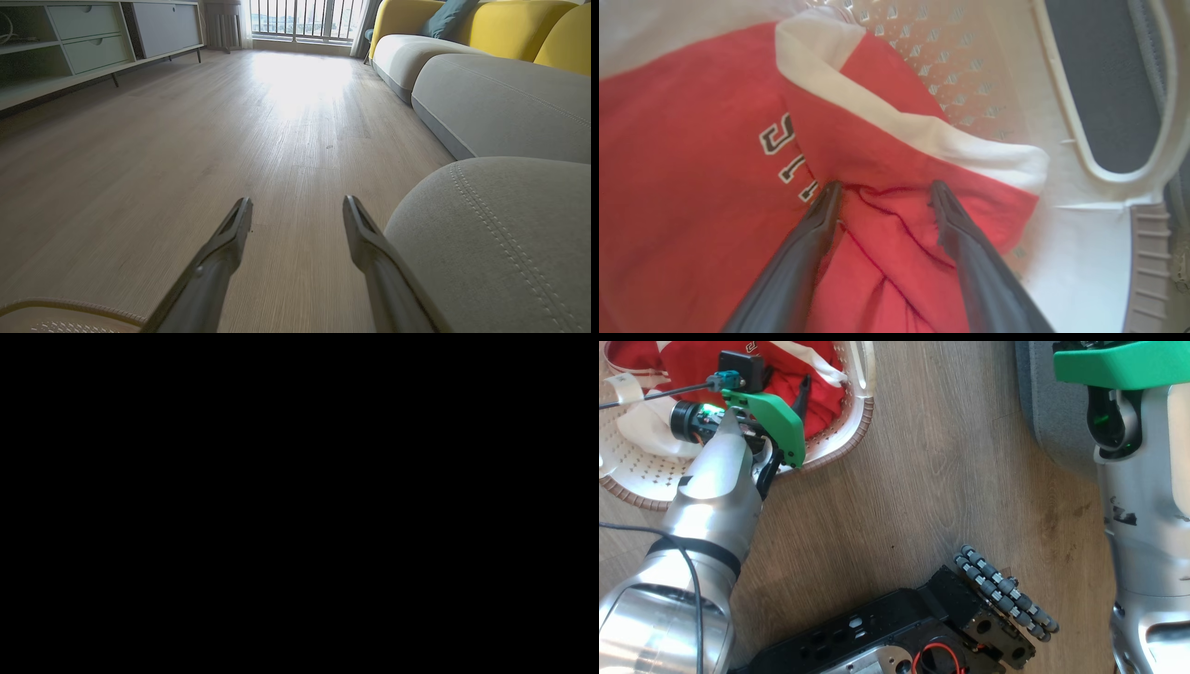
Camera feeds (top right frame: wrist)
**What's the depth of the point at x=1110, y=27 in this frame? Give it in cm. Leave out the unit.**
22.0

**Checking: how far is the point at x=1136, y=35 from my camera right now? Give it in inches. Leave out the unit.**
8.1

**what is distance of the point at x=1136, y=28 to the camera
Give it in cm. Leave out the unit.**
20.4

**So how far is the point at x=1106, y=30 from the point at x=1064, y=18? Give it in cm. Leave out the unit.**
4.8

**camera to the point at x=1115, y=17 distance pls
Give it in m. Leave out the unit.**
0.213

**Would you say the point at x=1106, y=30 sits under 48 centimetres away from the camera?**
yes

